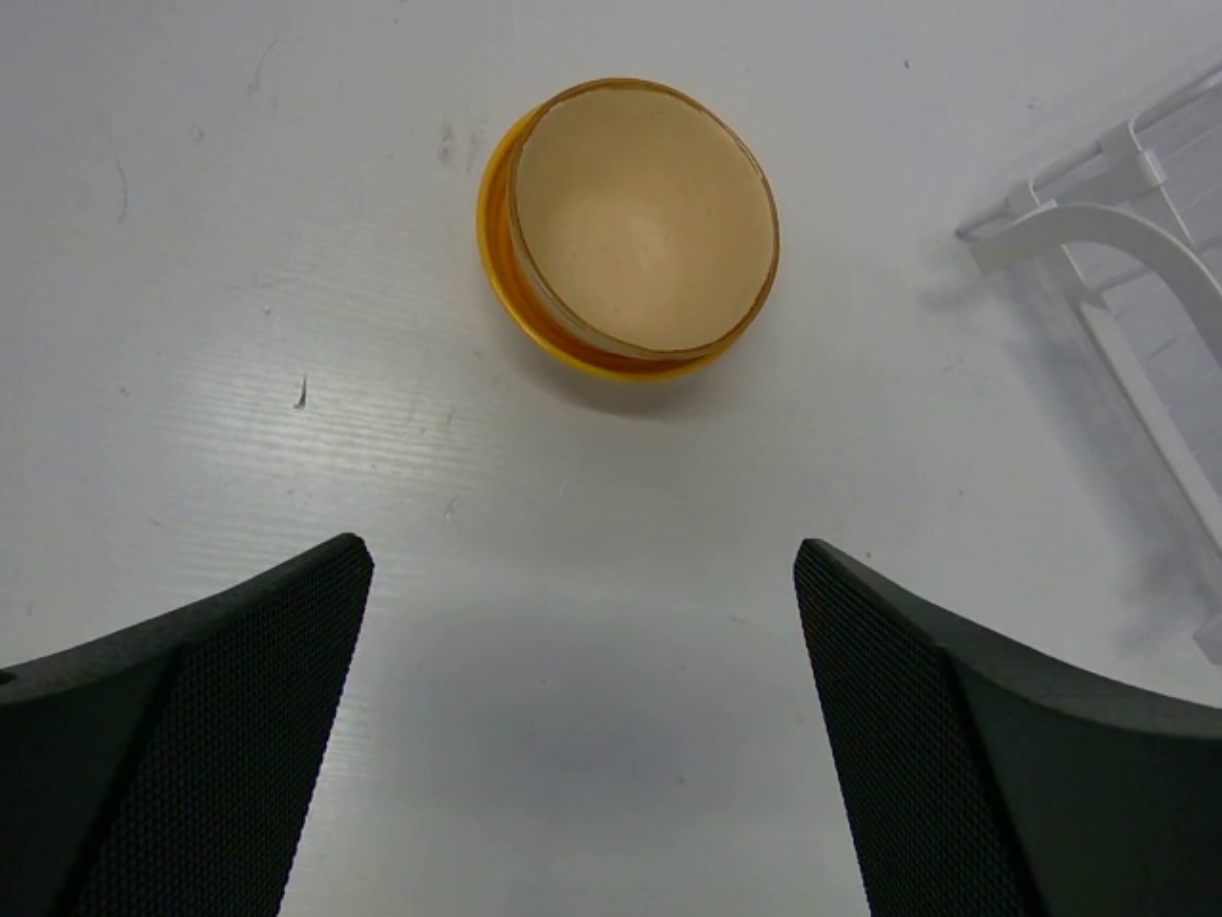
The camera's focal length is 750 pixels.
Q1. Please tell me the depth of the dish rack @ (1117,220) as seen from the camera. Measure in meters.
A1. approx. 0.265 m

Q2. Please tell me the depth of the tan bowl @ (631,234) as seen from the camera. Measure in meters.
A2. approx. 0.340 m

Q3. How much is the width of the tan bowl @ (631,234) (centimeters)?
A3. approx. 11.4 cm

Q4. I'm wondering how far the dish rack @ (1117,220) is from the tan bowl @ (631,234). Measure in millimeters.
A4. approx. 189 mm

